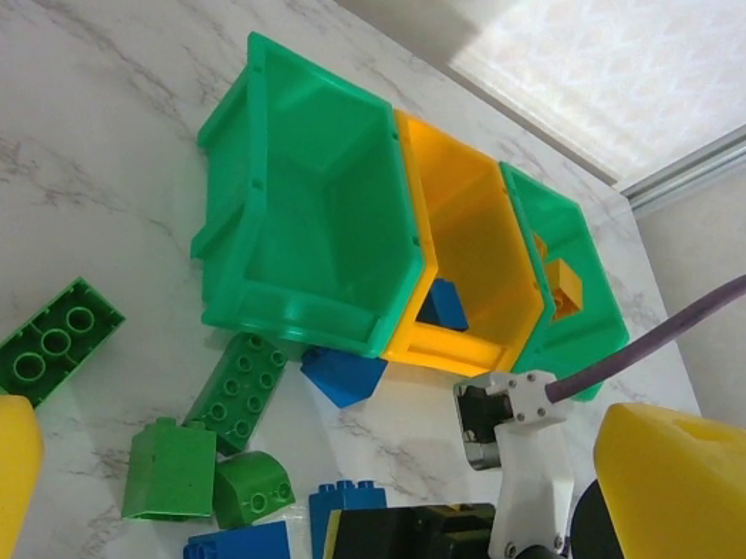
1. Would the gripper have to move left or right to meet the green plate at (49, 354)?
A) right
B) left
B
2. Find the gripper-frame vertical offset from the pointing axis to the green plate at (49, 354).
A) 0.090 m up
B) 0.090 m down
B
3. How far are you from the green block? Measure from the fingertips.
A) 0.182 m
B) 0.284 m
A
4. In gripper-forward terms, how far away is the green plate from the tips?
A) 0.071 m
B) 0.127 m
B
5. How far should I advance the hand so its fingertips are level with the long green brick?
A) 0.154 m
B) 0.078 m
A
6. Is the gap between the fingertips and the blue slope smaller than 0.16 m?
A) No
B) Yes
A
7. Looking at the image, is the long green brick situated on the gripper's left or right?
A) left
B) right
A
